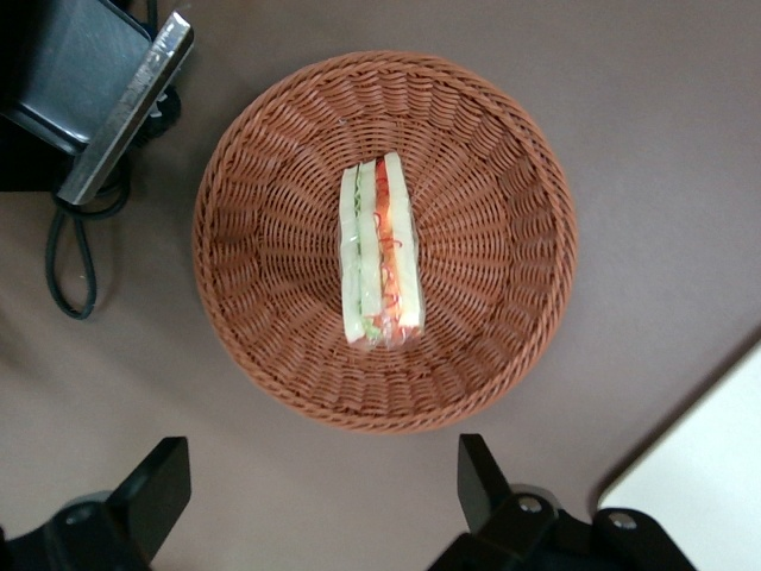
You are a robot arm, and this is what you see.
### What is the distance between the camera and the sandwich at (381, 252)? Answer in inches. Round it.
12 inches

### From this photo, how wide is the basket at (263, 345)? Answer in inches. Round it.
11 inches

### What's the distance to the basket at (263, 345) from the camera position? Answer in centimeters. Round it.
39 centimeters

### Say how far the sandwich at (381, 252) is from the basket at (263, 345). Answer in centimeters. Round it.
15 centimeters

